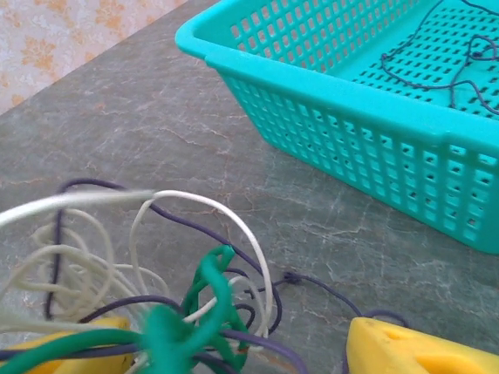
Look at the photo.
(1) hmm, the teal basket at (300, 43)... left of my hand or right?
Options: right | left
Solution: right
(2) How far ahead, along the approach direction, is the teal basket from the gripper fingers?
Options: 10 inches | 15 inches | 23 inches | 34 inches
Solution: 10 inches
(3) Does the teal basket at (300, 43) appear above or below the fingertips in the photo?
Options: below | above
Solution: above
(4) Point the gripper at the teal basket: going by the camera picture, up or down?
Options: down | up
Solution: up
